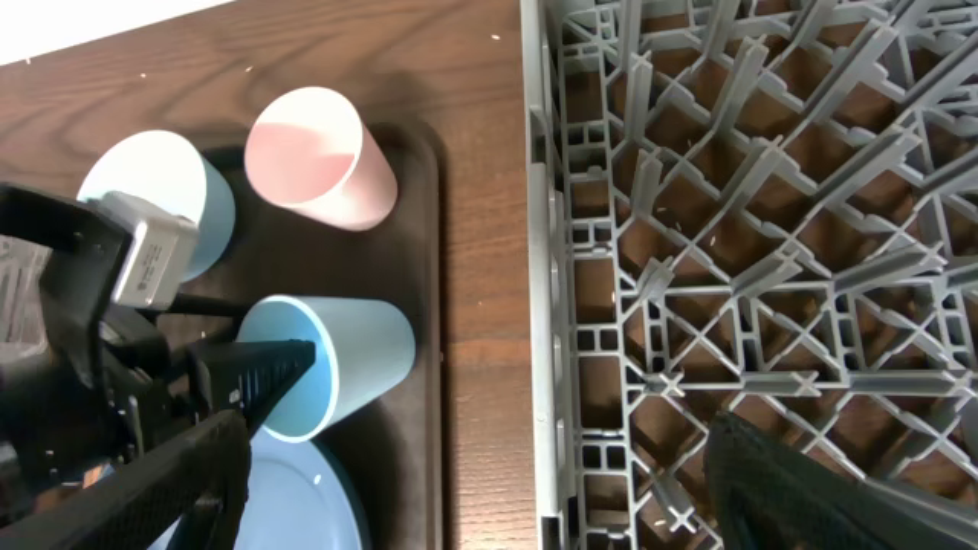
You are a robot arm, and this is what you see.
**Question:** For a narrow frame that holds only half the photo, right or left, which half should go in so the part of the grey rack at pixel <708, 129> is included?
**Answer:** right

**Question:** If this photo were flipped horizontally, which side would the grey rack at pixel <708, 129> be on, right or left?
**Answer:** left

